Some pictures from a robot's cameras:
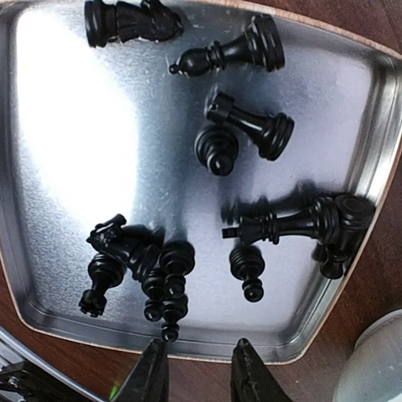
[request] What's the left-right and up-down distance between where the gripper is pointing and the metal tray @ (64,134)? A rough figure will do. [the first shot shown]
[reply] 53 mm left; 69 mm up.
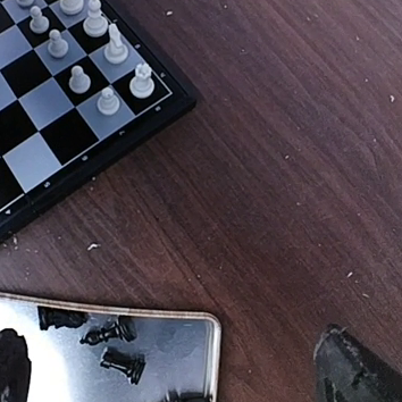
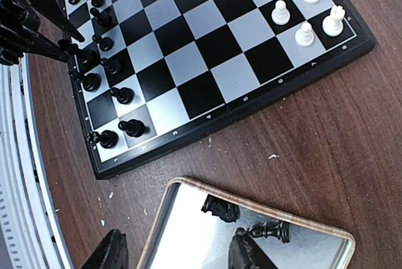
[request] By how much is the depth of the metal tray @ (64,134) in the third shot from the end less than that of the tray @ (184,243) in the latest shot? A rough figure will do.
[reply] 107 mm.
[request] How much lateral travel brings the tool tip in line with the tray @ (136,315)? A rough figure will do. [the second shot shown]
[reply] 21 mm left.
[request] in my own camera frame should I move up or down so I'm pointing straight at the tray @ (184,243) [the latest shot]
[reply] Down.
